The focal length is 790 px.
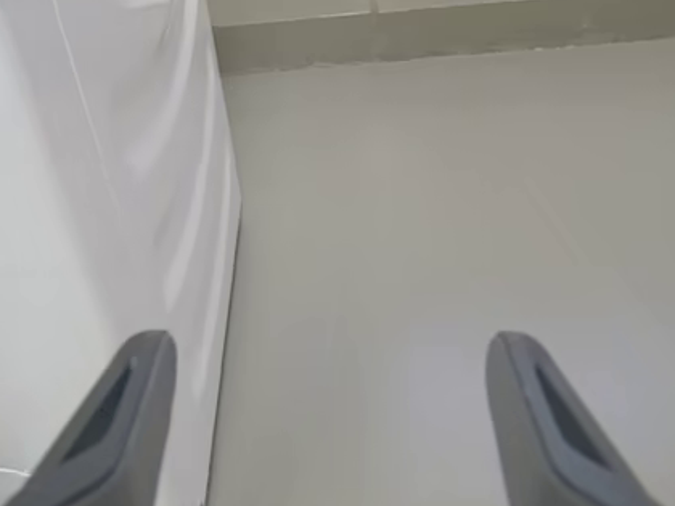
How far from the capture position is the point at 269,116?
3.112 feet

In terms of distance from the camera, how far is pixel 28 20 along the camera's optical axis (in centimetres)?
28.8

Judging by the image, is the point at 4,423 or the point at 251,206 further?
the point at 251,206

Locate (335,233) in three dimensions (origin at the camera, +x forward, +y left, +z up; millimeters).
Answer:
(773, 3, 19)

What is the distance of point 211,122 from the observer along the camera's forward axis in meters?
0.654

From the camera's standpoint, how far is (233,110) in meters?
0.963

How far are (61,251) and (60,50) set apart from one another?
8.4 cm

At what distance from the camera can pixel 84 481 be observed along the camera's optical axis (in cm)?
7.3

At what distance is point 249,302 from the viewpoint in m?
0.704

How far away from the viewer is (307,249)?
0.756m

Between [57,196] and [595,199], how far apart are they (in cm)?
59.3

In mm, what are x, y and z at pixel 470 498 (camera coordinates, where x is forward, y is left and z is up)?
(545, -88, -166)

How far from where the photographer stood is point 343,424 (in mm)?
599

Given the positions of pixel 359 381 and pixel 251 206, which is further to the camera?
pixel 251 206

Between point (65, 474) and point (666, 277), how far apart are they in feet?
2.268

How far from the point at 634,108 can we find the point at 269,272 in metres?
0.465

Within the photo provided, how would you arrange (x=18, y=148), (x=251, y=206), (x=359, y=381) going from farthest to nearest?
(x=251, y=206) > (x=359, y=381) > (x=18, y=148)

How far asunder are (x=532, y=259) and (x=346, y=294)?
0.563 feet

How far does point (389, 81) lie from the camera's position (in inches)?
39.10

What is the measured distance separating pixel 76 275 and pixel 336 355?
0.336 metres

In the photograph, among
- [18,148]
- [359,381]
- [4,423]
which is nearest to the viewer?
[18,148]

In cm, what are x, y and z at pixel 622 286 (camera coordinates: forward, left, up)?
(68.9, -24.2, -2.9)
